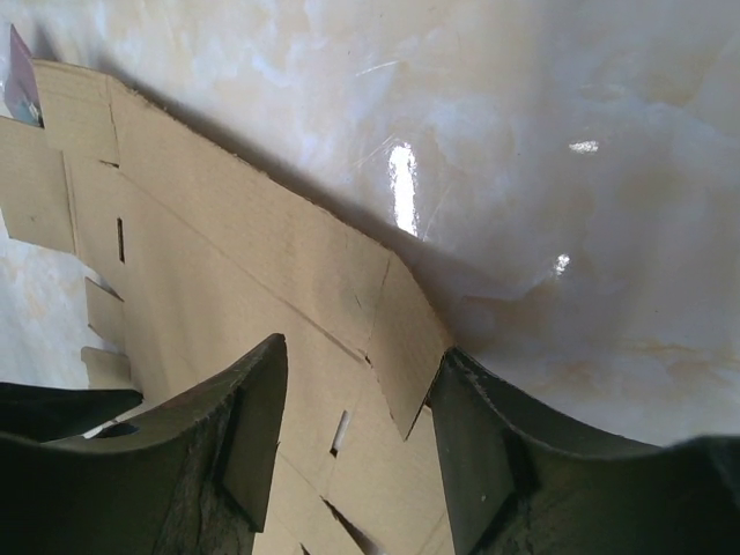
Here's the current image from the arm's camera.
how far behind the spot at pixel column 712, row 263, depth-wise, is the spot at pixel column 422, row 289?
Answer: About 4.9 cm
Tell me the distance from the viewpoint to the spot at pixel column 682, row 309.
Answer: About 10.6 cm
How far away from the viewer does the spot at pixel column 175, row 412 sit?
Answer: About 8.3 cm
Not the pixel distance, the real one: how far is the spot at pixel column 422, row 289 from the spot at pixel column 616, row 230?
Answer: About 6.0 cm
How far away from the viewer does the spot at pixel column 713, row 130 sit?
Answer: About 9.3 cm
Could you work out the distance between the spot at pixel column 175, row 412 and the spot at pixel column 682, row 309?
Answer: About 11.3 cm
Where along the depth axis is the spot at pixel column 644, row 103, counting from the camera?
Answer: About 9.8 cm
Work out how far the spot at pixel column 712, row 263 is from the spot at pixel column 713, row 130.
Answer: About 2.9 cm
